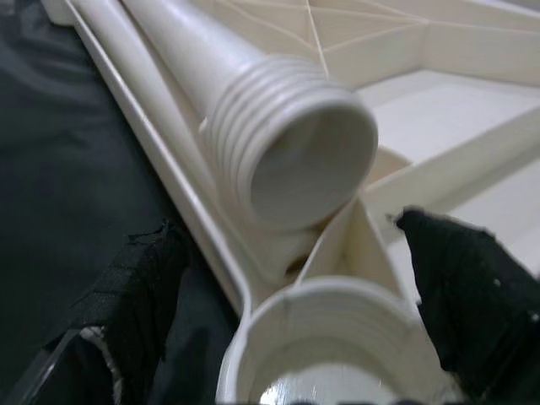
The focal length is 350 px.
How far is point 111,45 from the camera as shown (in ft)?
0.72

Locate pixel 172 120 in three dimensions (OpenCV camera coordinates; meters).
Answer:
(-0.045, -0.037, 0.153)

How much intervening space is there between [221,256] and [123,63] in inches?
5.81

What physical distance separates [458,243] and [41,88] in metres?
0.31

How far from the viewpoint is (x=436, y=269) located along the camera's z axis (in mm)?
83

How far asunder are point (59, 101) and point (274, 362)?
0.791ft

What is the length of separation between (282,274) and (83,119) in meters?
0.19

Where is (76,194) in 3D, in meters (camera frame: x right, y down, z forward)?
(-0.107, -0.005, 0.186)

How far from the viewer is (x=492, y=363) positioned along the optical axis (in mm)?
64

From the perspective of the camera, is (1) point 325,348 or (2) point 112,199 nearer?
(1) point 325,348

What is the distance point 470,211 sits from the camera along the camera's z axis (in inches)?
7.18

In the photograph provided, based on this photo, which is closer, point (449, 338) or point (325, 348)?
point (449, 338)

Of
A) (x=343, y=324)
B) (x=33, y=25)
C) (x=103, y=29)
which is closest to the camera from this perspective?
(x=343, y=324)

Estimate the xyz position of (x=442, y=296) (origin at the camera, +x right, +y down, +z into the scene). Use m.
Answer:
(0.039, 0.022, 0.080)

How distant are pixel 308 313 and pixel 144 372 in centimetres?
5.5

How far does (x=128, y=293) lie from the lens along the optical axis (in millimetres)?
66

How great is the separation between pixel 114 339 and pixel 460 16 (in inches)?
13.03

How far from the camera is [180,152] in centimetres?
15.1

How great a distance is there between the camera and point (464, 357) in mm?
70

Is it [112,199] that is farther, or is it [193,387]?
[112,199]

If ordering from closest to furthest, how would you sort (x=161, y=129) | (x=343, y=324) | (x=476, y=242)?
(x=476, y=242), (x=343, y=324), (x=161, y=129)

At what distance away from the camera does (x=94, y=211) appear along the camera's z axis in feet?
0.58

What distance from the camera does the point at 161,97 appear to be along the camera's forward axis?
0.16 metres
